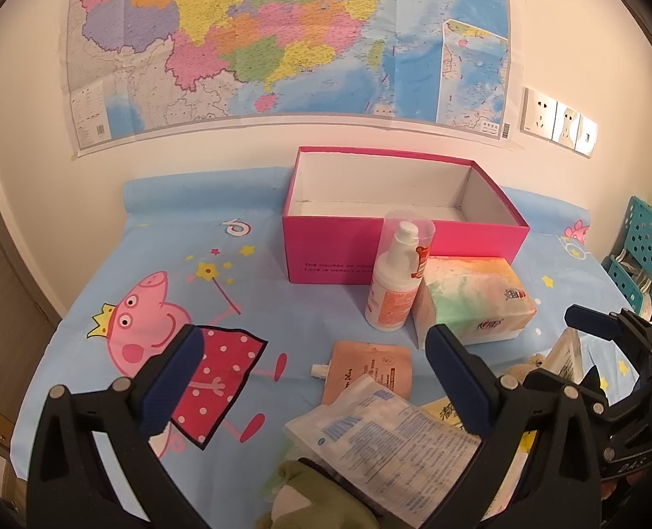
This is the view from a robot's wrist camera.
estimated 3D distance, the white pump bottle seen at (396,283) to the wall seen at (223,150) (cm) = 37
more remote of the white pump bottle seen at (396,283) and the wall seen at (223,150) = wall
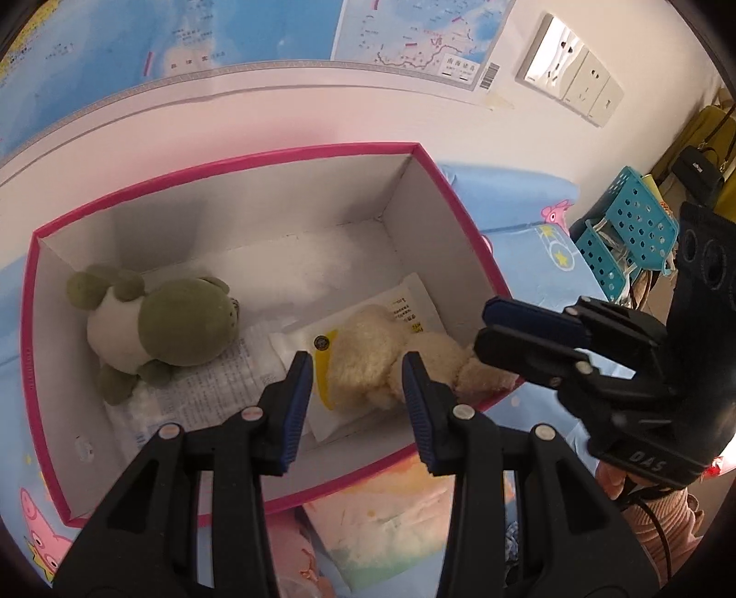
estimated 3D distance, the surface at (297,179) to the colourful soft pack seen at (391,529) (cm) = 20
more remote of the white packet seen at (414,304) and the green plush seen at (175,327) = white packet
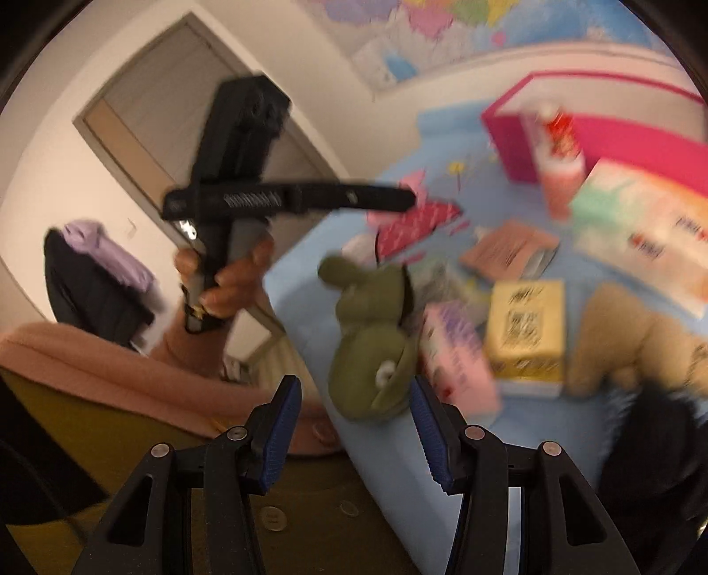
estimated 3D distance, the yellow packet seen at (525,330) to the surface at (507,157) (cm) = 22
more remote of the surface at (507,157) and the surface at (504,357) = surface at (507,157)
